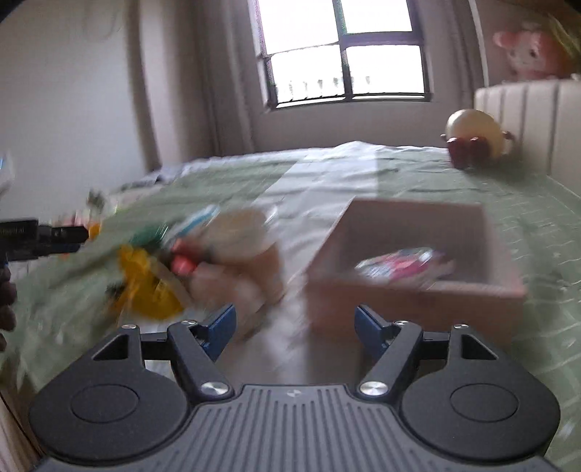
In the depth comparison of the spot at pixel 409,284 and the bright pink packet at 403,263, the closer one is the spot at pixel 409,284.
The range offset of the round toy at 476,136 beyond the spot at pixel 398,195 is 11.6 cm.
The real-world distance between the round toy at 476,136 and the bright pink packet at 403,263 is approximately 71.8 cm.
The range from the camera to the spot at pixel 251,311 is 24.4 cm.
